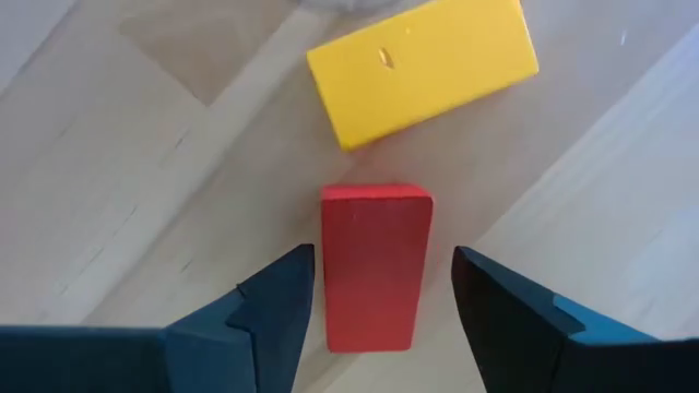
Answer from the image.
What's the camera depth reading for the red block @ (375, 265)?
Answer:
0.097 meters.
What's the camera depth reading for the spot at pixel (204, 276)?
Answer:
0.113 meters.
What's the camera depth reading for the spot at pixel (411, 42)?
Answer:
0.093 meters.
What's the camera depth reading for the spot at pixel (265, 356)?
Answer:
0.063 meters.
